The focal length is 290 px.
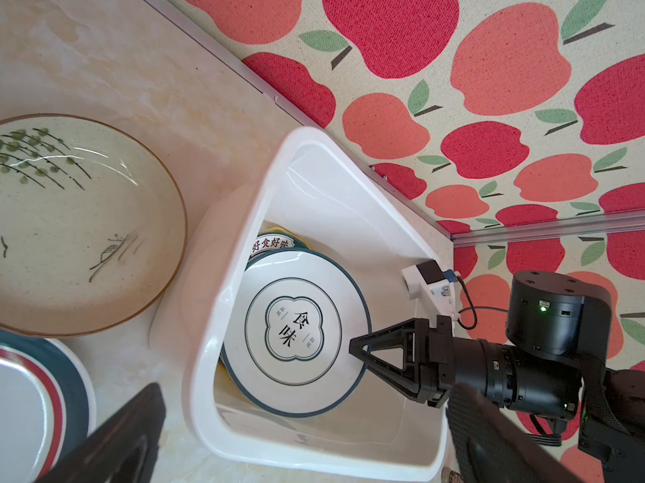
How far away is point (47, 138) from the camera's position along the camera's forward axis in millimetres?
239

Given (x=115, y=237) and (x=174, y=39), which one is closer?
(x=115, y=237)

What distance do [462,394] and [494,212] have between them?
0.833 metres

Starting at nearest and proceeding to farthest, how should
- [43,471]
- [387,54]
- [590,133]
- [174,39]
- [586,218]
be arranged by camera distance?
[43,471] < [174,39] < [387,54] < [590,133] < [586,218]

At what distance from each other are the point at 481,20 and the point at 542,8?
0.063 m

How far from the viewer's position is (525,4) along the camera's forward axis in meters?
0.342

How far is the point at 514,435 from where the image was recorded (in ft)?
0.245

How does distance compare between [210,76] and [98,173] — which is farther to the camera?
[210,76]

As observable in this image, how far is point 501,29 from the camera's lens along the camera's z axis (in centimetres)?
37.0

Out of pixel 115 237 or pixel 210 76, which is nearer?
pixel 115 237

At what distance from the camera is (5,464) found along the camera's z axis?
0.709 feet

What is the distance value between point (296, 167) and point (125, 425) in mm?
236

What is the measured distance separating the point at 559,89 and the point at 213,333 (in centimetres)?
56.2

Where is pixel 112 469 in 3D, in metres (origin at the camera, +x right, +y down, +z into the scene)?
(-0.051, 0.051, 0.070)

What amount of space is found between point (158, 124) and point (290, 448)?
32.9 centimetres

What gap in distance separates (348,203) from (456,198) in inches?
21.04

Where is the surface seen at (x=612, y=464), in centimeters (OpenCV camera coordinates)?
(19.5, 14.1, 21.4)

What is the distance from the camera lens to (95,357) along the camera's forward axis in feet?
0.869

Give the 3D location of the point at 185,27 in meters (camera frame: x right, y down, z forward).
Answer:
(-0.180, -0.263, 0.364)

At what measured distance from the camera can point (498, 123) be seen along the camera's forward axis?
1.698 feet

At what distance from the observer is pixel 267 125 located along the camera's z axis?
43.8cm

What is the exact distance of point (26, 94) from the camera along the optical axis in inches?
9.60

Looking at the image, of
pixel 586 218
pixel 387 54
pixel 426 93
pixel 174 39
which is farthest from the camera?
pixel 586 218
